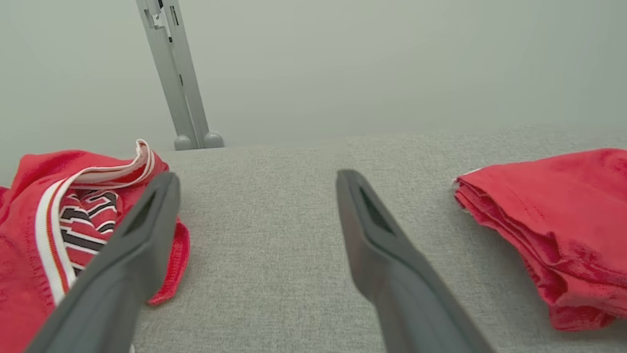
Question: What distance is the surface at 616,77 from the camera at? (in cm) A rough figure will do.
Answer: The surface at 616,77 sits about 78 cm away.

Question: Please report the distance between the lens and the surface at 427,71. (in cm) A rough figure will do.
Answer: That's 76 cm.

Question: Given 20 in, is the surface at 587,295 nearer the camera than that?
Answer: yes

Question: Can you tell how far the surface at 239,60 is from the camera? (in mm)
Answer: Its depth is about 726 mm.

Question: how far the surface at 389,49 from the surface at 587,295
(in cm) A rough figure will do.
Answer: It's about 59 cm.

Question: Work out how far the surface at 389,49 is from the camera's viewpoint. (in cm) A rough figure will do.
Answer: Close to 73 cm.

